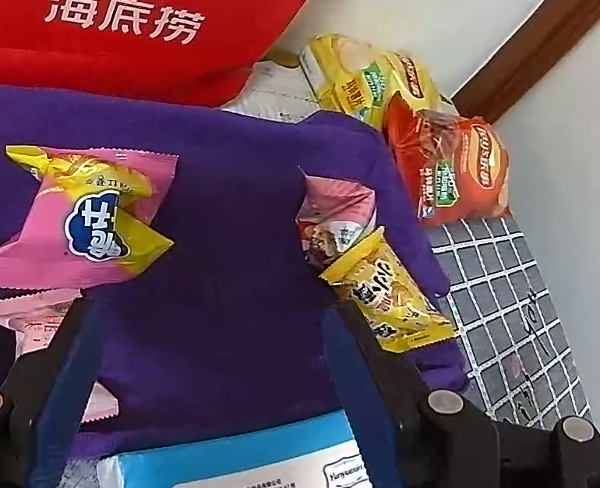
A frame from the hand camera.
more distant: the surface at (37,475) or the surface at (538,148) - The surface at (538,148).
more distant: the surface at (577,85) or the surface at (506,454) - The surface at (577,85).
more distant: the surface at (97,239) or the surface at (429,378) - The surface at (429,378).
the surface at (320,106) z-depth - 450 mm.
